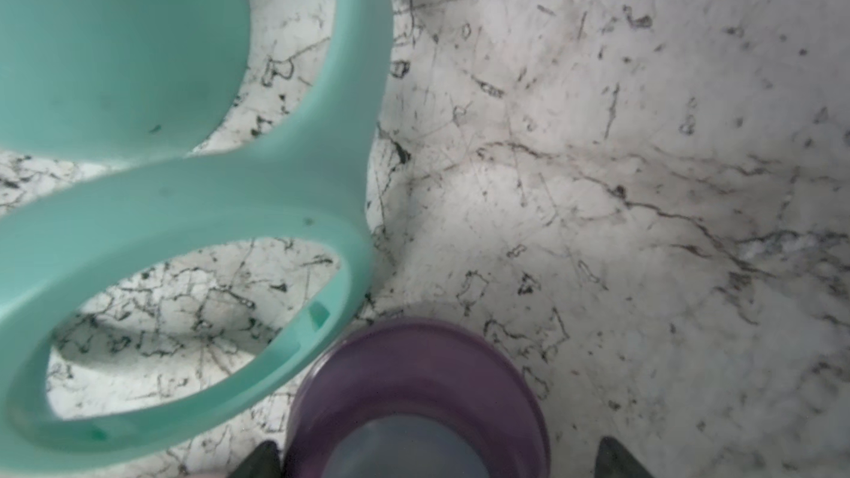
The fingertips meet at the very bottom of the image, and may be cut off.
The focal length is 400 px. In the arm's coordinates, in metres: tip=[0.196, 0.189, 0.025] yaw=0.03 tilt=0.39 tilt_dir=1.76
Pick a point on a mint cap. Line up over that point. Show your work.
Mint cap: pixel (55, 15)
Where the gripper would land: (443, 467)
Error right in the image ≈ -0.062 m
Error up in the image ≈ 0.086 m
Image right, in the arm's axes = (cos(yaw), sin(yaw)) = (cos(0.03), sin(0.03)) = (1.000, 0.030)
Image up, in the arm's axes = (-sin(yaw), cos(yaw)) = (-0.030, 1.000)
Move = error right × image right + error up × image up = -0.062 × (1.000, 0.030) + 0.086 × (-0.030, 1.000) = (-0.065, 0.084) m
Goal = tip + move = (0.196, 0.189) + (-0.065, 0.084) = (0.131, 0.273) m
Distance to move = √((-0.065)² + 0.084²) = 0.106 m
Lined up already (within 0.02 m)? 0.106 ≥ 0.02, so no
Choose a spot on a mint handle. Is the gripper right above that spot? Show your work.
Mint handle: pixel (230, 181)
Where the gripper would land: (443, 467)
Error right in the image ≈ -0.028 m
Error up in the image ≈ 0.061 m
Image right, in the arm's axes = (cos(yaw), sin(yaw)) = (cos(0.03), sin(0.03)) = (1.000, 0.030)
Image up, in the arm's axes = (-sin(yaw), cos(yaw)) = (-0.030, 1.000)
Move = error right × image right + error up × image up = -0.028 × (1.000, 0.030) + 0.061 × (-0.030, 1.000) = (-0.030, 0.060) m
Goal = tip + move = (0.196, 0.189) + (-0.030, 0.060) = (0.166, 0.249) m
Distance to move = √((-0.030)² + 0.060²) = 0.067 m
Lined up (within 0.02 m)? 0.067 ≥ 0.02, so no
